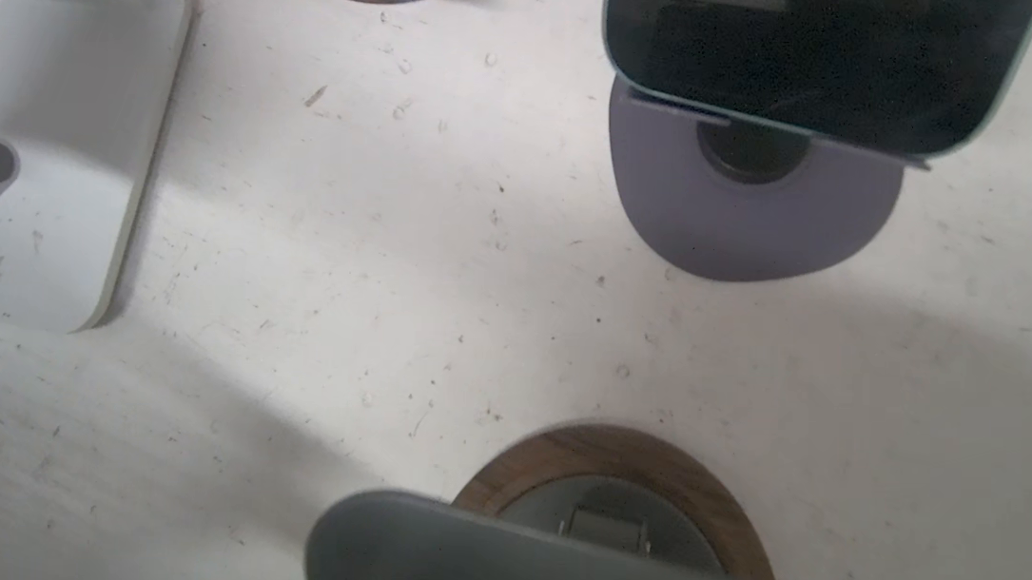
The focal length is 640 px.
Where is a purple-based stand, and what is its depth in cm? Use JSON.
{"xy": [744, 200], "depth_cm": 18.4}
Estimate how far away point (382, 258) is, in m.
0.191
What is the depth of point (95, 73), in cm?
20.2
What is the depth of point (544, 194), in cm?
19.0
